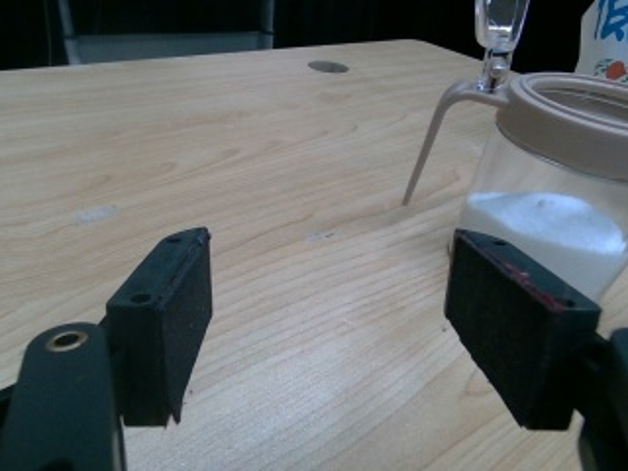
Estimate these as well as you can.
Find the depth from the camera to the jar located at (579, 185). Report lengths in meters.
I'd say 0.174 m.
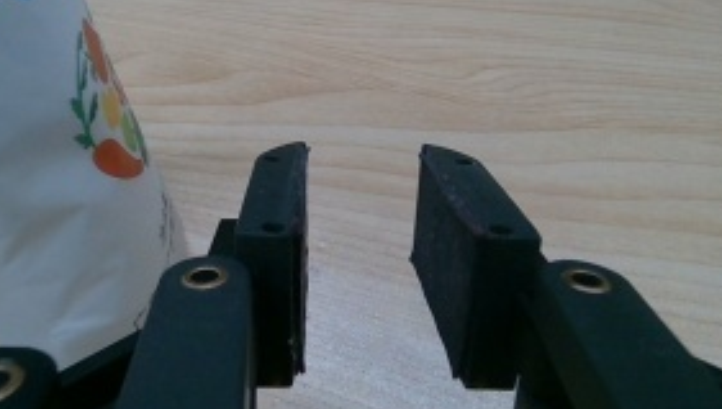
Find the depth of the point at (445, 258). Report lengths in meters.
I'd say 0.089 m.
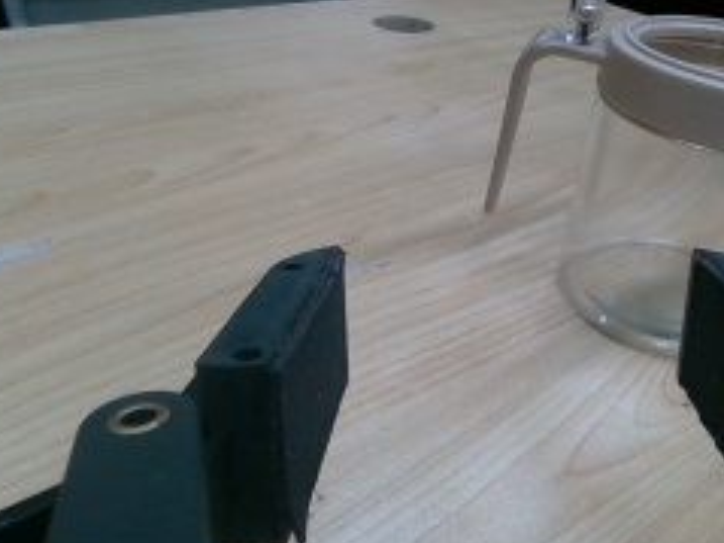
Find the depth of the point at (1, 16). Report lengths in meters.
I'd say 1.481 m.
